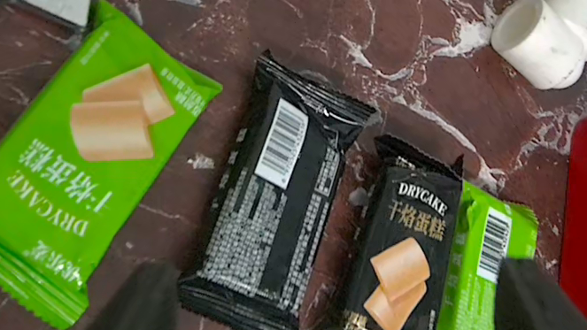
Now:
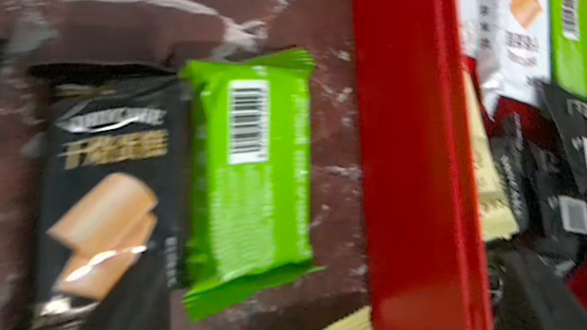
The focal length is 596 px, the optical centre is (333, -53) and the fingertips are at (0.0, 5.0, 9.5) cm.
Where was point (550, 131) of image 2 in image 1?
out of view
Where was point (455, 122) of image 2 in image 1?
out of view
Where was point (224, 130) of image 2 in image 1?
[478, 244]
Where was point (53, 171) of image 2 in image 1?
[380, 216]
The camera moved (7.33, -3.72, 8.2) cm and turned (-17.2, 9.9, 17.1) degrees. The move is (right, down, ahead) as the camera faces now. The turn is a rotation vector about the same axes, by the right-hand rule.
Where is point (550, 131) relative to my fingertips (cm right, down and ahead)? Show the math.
Match in image 1: out of view, so can't triangulate
Estimated depth ~ 32.4 cm
Right of the camera ~ 11.8 cm
Down from the camera ~ 9.4 cm
Offset = (right, down, depth) - fingertips = (11.8, 9.4, 32.4) - (0.0, 5.0, 9.5) = (11.8, 4.4, 22.9) cm
If I closed now, would that point be between the fingertips? no
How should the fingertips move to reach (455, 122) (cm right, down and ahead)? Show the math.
Match in image 1: out of view, so can't triangulate
Estimated depth ~ 21.6 cm
Right of the camera ~ 4.4 cm
Down from the camera ~ 5.9 cm
Offset = (right, down, depth) - fingertips = (4.4, 5.9, 21.6) - (0.0, 5.0, 9.5) = (4.4, 0.9, 12.1) cm
If I closed now, would that point be between the fingertips? no
